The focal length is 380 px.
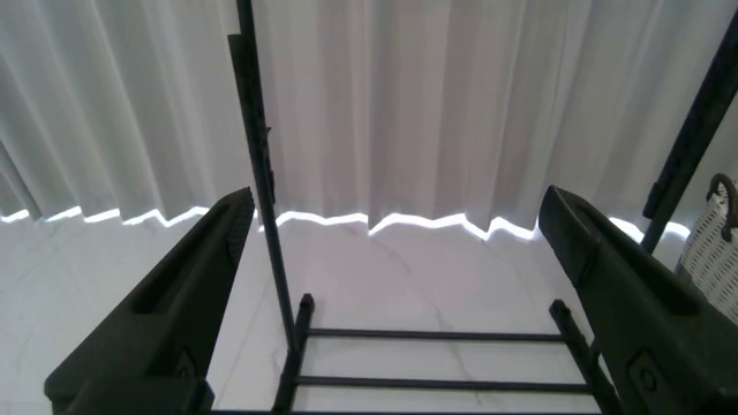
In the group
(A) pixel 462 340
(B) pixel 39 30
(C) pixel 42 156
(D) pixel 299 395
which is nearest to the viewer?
(D) pixel 299 395

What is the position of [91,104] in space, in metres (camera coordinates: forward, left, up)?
(1.236, 0.929, 0.348)

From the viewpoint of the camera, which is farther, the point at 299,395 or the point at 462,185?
the point at 462,185

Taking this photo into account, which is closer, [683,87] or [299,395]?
[299,395]

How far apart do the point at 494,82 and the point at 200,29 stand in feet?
3.015

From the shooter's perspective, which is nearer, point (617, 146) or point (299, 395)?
point (299, 395)

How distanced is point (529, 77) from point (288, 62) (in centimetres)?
75.4

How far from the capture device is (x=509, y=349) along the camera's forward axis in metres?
0.959

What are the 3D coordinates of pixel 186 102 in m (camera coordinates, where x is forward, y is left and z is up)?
(1.262, 0.621, 0.361)

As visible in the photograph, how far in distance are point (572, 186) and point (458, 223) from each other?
415mm

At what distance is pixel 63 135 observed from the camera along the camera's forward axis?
4.271 ft

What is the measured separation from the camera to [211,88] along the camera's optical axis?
4.015ft

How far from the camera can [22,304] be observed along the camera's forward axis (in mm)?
1103

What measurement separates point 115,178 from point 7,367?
26.68 inches

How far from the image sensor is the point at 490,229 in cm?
139.4

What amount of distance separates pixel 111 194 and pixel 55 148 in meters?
0.232

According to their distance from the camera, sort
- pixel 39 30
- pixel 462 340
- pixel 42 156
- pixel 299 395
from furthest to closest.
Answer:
pixel 42 156
pixel 39 30
pixel 462 340
pixel 299 395

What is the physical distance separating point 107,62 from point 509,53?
1.258 m

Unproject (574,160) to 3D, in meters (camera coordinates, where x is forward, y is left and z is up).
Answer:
(1.292, -0.711, 0.164)

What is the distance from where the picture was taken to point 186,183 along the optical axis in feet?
4.723

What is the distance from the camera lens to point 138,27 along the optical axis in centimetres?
114.3

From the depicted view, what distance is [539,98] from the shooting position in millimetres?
1184

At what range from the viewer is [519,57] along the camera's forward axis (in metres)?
1.131
